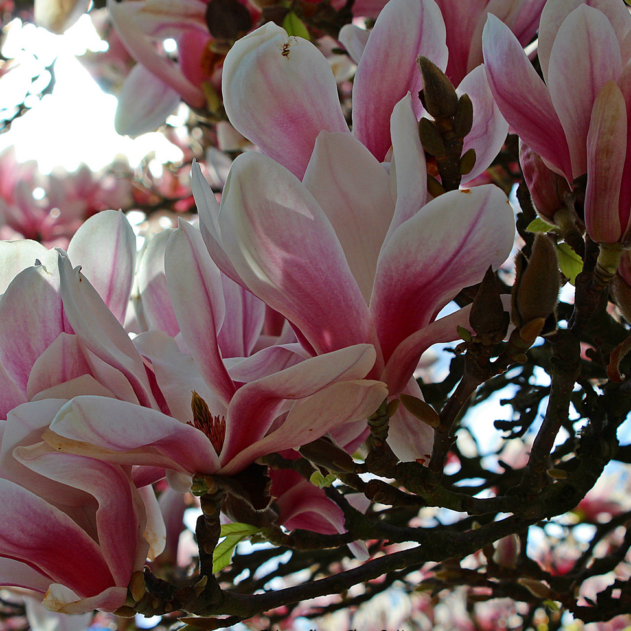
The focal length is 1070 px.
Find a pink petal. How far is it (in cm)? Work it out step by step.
Location: (290, 252)
Opposite edges: (234, 162), (349, 344)
Span in the image = sqrt((349 - 234)**2 + (344 - 162)**2) = 215 px
Real span ~ 6.7 cm
Depth = focal length * real span / span in the image = 1070 * 6.7 / 215 = 33.3 cm
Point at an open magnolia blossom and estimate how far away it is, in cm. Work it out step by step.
Location: (361, 253)
Opposite edges: (197, 178), (468, 313)
Span in the image = sqrt((468 - 197)**2 + (313 - 178)**2) = 303 px
Real span ~ 9.5 cm
Depth = focal length * real span / span in the image = 1070 * 9.5 / 303 = 33.5 cm
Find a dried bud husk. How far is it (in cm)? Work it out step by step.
Location: (536, 283)
Opposite edges: (523, 326), (547, 236)
Span in the image = sqrt((547 - 523)**2 + (326 - 236)**2) = 93 px
Real span ~ 2.9 cm
Depth = focal length * real span / span in the image = 1070 * 2.9 / 93 = 33.4 cm
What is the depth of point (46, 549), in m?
0.360
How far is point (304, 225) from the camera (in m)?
0.329
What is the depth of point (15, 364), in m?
0.382
